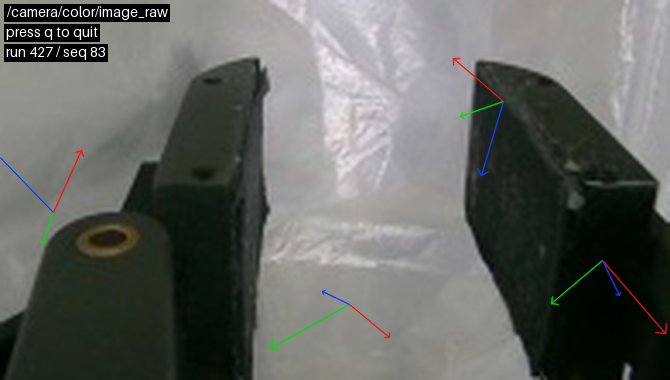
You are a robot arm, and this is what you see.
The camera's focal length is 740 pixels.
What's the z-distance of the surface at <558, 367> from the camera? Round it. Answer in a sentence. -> The distance from the camera to the surface at <558, 367> is 8cm.
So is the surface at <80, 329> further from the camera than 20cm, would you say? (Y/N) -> N.
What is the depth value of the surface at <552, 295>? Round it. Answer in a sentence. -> The surface at <552, 295> sits 8cm from the camera.
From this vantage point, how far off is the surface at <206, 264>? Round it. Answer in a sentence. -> From the look of it, the surface at <206, 264> is 8cm from the camera.
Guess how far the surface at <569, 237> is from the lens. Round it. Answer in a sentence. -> The z-distance from the camera to the surface at <569, 237> is 8cm.
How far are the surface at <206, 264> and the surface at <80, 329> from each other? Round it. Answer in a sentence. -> The 3D distance between the surface at <206, 264> and the surface at <80, 329> comes to 2cm.
